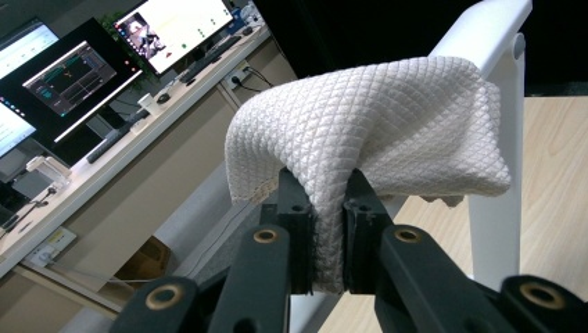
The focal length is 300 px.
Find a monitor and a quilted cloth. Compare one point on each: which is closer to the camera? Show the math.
Monitor: pixel (57, 89), depth ~ 153.2 cm
Quilted cloth: pixel (394, 120), depth ~ 10.0 cm
Compare the depths: 10.0 < 153.2
Answer: quilted cloth
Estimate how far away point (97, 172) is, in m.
1.35
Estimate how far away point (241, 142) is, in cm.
10.8
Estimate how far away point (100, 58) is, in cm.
163.4
